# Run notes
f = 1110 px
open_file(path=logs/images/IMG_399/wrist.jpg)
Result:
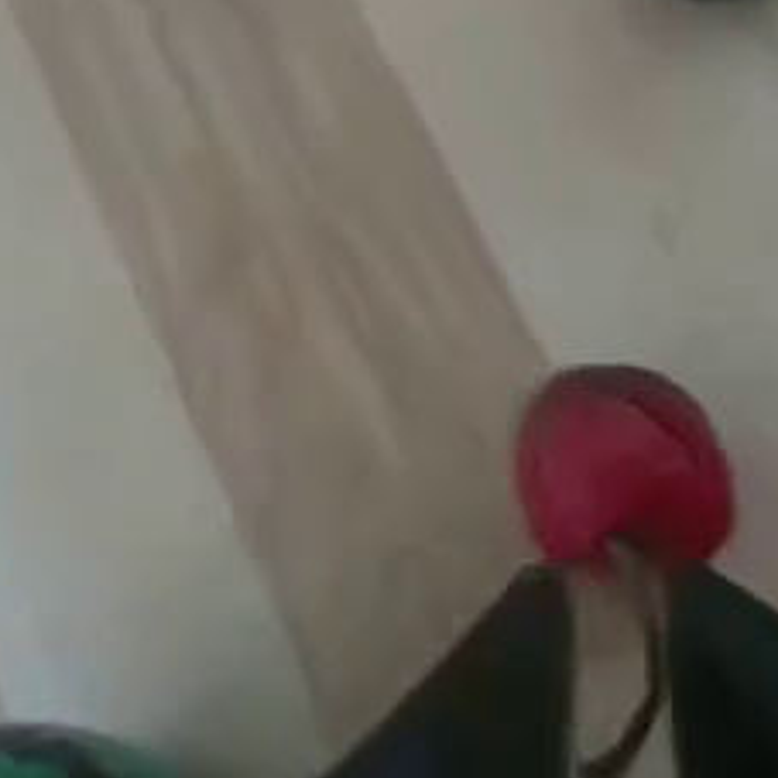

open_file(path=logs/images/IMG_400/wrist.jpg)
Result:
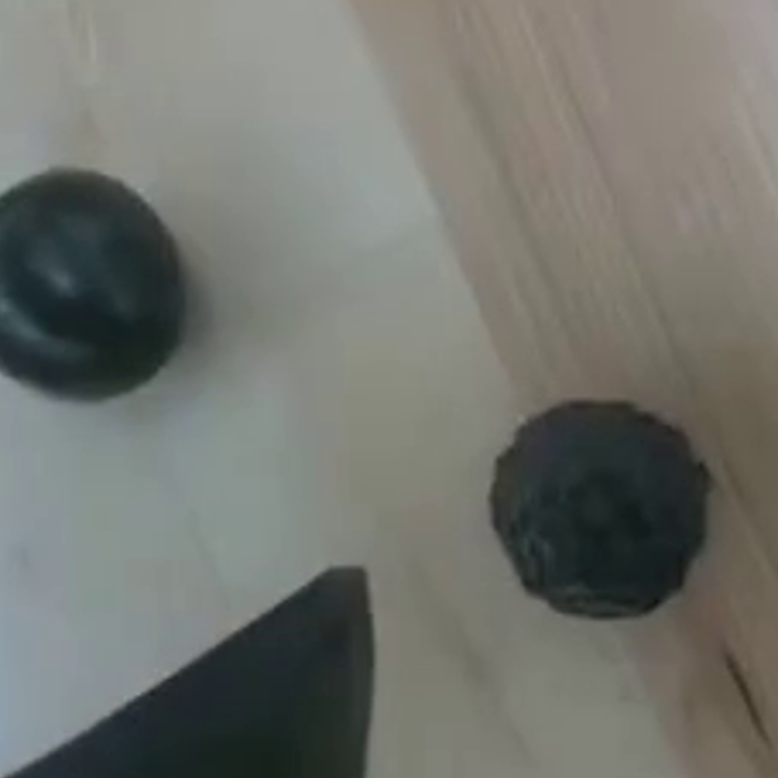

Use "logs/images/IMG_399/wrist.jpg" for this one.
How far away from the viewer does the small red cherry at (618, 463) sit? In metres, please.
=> 0.112 meters
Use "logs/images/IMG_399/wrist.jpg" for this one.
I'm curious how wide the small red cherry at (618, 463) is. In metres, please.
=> 0.023 meters
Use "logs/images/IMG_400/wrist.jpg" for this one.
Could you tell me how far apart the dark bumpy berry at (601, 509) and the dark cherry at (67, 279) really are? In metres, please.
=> 0.062 meters
